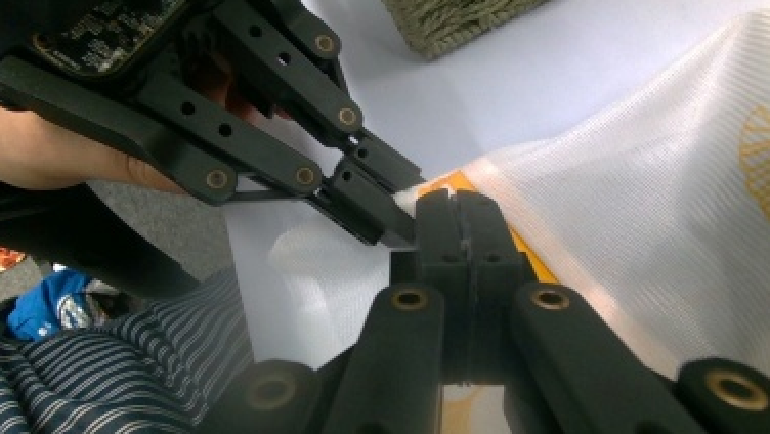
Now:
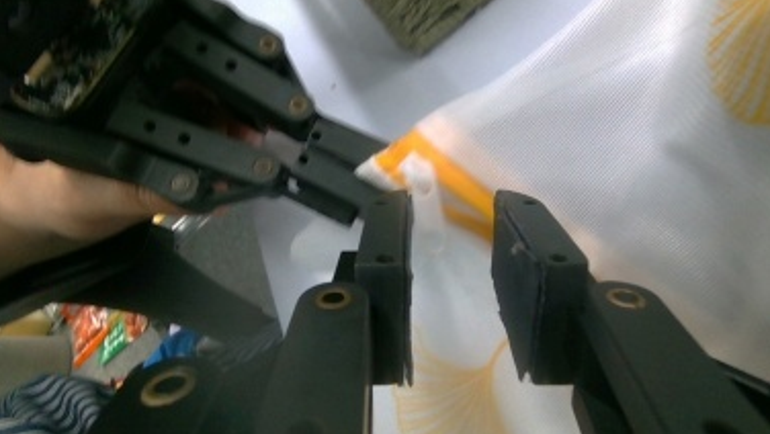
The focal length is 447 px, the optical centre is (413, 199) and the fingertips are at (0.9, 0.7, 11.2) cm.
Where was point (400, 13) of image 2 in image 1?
[422, 16]
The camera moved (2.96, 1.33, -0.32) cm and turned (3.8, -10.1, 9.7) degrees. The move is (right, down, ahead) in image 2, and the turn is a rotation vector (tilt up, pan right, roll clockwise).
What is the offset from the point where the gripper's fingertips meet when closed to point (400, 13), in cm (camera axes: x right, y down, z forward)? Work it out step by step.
Same point in image 1: (422, 16)
Lens distortion: small
Corrected for the turn = (422, 16) rotated by (-3.8, 10.1, -9.7) degrees = (472, 42)
Shift in x = 472 - 400 = 72 px
Pixels from centre = 472 - 413 = 59 px
Depth = (focal length · move right - pixels from centre · move ahead) / shift = (447 · 2.96 - 59 · (-0.32)) / 72 = (1323.12 - (-18.88)) / 72 = 1342 / 72 = 18.6 cm
Right of the camera = (x - centre x) · depth / focal length = (400 - 413) · 18.6 / 447 = -0.5 cm
Down from the camera = (y - centre y) · depth / focal length = (13 - 199) · 18.6 / 447 = -7.7 cm
Offset = (right, down, depth) - fingertips = (-0.5, -7.7, 18.6) - (0.9, 0.7, 11.2) = (-1.4, -8.4, 7.4) cm
Between the fingers? no
